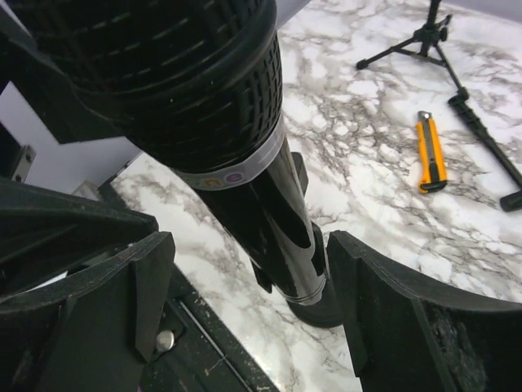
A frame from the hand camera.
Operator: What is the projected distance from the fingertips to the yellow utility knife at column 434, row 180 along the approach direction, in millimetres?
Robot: 230 millimetres
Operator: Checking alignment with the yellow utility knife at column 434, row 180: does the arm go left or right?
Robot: Right
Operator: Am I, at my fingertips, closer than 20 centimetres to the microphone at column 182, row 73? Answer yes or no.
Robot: Yes
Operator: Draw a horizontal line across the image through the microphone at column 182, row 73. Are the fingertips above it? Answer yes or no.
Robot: No
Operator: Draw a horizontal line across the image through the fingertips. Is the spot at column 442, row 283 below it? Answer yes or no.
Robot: Yes
